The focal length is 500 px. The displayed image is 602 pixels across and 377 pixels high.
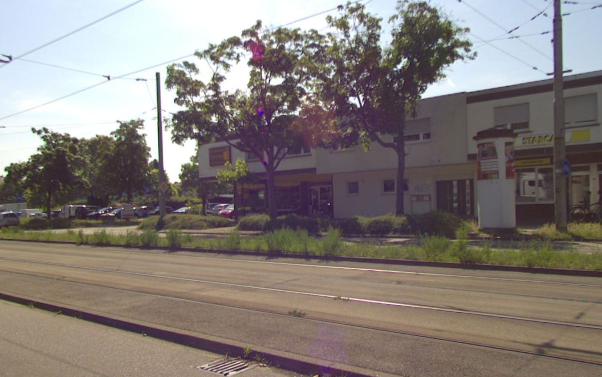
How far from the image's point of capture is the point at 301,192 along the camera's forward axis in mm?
37492

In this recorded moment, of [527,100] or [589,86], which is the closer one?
[589,86]

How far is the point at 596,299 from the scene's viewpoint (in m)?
7.34

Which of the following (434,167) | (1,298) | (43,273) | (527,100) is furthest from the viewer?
(434,167)

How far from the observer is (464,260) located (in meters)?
10.9

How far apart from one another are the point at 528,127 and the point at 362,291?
2175cm

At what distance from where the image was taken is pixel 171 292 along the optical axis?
8.74 metres

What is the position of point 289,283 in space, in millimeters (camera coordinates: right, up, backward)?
(-226, -1731, -9322)

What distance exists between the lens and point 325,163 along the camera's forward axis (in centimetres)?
3366

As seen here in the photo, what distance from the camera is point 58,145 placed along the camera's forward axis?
4644 centimetres

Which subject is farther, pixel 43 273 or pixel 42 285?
pixel 43 273

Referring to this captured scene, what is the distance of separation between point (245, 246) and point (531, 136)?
59.3 ft

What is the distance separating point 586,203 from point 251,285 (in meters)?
20.5

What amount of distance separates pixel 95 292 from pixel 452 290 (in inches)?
245

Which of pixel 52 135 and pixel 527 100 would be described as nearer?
pixel 527 100

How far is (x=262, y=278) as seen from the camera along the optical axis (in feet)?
32.9

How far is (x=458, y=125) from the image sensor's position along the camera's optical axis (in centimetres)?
2840

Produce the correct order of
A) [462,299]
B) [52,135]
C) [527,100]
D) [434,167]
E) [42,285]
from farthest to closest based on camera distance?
1. [52,135]
2. [434,167]
3. [527,100]
4. [42,285]
5. [462,299]

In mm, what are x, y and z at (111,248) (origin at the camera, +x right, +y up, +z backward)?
(-7188, -2197, -18468)

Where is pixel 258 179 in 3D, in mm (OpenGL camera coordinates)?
(-3046, 571, -35608)

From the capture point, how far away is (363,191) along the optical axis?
3417 centimetres

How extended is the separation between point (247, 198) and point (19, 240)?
20014 millimetres

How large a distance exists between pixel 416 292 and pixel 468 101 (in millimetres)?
22239
